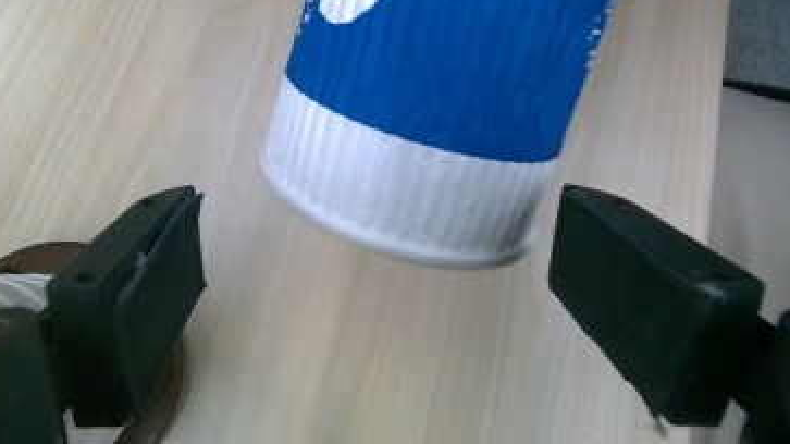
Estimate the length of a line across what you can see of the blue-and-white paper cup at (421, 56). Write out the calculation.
True span ≈ 5.9 cm
Opposite edges: (303, 17), (573, 107)
Span in pixels = √((573 − 303)² + (107 − 17)²) = 285 px
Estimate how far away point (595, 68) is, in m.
0.237
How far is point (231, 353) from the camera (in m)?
0.207
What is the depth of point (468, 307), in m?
0.211
